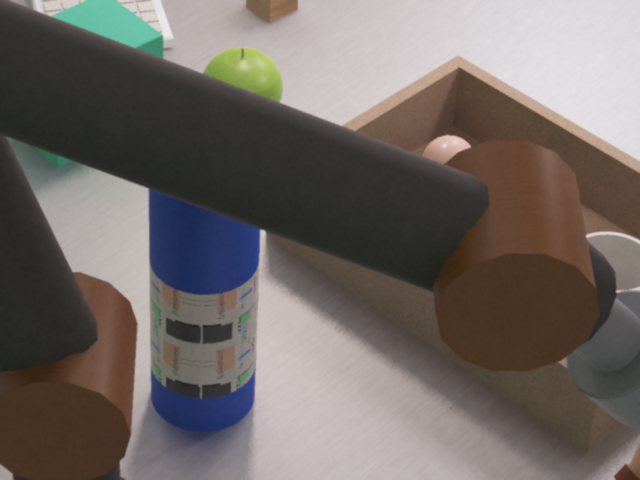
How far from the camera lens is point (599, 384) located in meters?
1.45

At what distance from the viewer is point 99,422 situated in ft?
4.76

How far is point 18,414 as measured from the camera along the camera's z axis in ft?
4.74

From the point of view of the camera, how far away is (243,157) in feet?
4.25

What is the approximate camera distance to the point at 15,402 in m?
1.44

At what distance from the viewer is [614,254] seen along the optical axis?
179.3 centimetres

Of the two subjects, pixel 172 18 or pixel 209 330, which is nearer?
pixel 209 330

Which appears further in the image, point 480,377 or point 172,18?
point 172,18

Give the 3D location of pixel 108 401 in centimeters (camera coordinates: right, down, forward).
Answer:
(-14.5, 11.1, 143.8)

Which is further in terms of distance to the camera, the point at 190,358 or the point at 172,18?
the point at 172,18

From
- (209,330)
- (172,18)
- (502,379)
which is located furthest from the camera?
(172,18)

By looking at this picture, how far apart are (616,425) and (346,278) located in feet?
0.92

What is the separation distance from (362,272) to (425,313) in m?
0.07

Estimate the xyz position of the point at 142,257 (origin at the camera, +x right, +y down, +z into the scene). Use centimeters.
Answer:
(-16.1, 1.6, 189.9)

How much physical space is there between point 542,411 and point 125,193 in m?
0.46

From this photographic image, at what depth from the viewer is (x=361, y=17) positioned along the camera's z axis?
219.9 cm

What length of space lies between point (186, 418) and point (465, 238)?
481 mm

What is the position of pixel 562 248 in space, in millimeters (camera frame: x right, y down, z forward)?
(152, 5, 1308)

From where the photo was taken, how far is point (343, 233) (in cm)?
131.7

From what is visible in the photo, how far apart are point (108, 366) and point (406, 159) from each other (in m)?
0.28

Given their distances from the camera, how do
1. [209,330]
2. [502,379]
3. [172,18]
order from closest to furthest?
[209,330], [502,379], [172,18]

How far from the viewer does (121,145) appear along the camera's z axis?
4.229 feet

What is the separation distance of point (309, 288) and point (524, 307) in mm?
572
